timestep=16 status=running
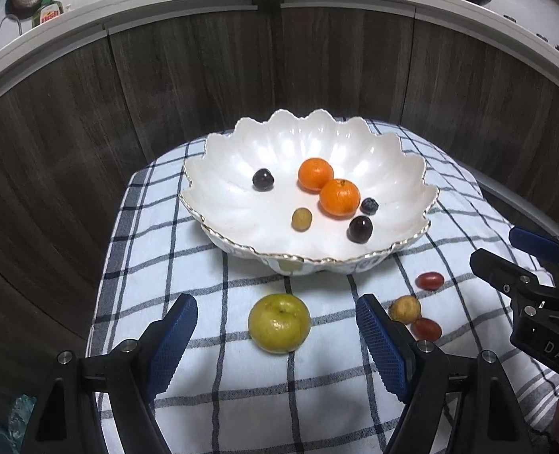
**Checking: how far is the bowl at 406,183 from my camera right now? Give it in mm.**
About 270 millimetres

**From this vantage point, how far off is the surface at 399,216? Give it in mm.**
About 252 millimetres

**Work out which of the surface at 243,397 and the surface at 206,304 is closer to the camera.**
The surface at 243,397

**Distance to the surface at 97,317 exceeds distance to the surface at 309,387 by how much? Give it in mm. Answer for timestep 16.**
About 33 millimetres

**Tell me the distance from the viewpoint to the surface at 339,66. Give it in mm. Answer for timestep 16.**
About 501 millimetres

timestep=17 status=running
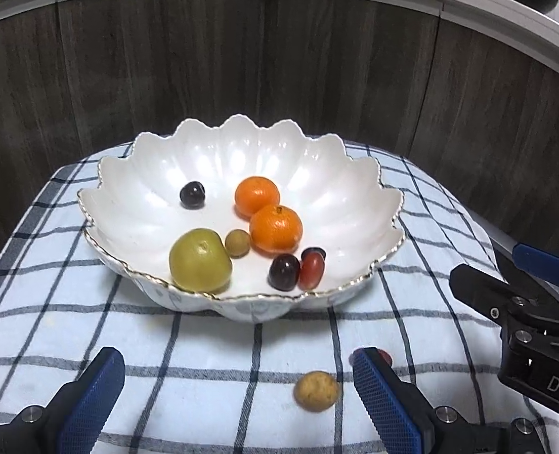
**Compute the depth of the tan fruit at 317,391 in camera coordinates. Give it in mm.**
About 168 millimetres

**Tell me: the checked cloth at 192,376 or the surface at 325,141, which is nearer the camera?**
The checked cloth at 192,376

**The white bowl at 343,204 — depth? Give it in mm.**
About 327 millimetres

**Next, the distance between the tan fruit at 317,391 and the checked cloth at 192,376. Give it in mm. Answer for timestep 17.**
About 84 millimetres

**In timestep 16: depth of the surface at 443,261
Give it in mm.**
About 233 millimetres

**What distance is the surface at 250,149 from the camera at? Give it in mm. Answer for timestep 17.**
About 371 millimetres

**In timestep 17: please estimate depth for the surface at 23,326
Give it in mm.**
About 182 millimetres

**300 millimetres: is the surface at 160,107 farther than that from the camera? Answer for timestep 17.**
Yes

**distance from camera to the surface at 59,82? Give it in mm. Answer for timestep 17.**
About 356 millimetres

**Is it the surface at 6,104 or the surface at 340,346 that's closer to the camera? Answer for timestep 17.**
The surface at 340,346

